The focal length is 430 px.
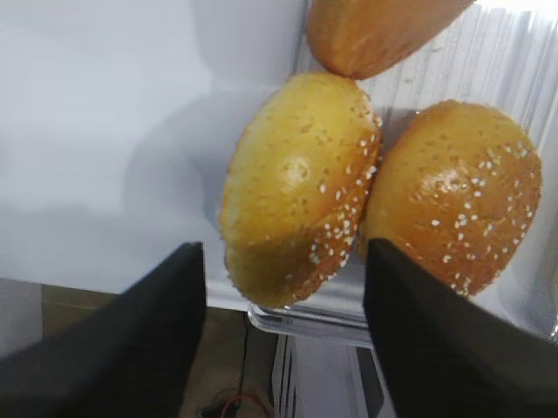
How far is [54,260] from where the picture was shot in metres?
0.232

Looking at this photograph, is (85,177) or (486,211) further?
(85,177)

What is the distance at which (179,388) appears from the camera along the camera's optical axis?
9.8 centimetres

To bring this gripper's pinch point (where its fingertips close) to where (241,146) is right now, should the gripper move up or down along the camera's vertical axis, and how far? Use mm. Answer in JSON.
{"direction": "up", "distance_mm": 41}

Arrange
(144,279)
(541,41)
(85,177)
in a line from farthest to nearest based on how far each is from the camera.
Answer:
(85,177)
(541,41)
(144,279)

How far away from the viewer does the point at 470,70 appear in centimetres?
20.1

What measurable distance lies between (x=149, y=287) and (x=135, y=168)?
0.458 ft

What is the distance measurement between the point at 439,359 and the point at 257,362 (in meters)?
1.270

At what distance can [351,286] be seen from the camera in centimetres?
23.2

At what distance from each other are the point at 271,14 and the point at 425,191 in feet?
0.356

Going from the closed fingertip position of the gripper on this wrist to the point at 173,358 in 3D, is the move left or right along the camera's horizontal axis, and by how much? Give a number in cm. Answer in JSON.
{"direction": "left", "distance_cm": 2.4}

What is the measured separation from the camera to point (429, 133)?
15.7 cm

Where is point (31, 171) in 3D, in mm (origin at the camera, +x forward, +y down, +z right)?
(220, -9, -127)

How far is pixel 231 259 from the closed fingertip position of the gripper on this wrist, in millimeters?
26

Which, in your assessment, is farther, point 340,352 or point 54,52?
point 340,352

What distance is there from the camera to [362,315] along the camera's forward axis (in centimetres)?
23.7

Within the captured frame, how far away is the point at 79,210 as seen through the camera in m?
0.225

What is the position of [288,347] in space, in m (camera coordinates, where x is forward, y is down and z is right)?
(0.972, 0.358, 0.018)

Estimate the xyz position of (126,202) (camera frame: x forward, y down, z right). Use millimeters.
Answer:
(223, 7, -80)

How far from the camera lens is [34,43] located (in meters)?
0.204

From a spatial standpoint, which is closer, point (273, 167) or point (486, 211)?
point (273, 167)

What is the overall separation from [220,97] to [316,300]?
120mm

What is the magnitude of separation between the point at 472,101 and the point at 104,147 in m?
0.181

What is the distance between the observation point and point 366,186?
0.160m

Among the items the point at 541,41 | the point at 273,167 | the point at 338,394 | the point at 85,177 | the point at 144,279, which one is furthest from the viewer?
the point at 338,394

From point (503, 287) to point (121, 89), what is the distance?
0.221 metres

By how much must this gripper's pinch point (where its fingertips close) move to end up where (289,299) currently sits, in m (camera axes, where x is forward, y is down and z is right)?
(0.033, 0.012, 0.002)
